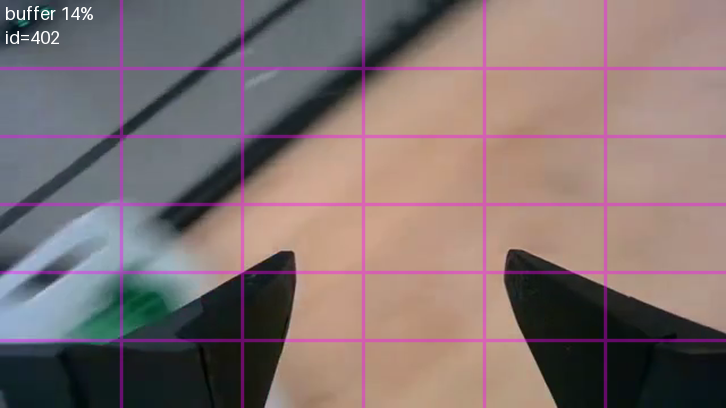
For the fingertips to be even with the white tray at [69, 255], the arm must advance 13.7 cm.
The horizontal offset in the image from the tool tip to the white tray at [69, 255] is 22.5 cm to the left.
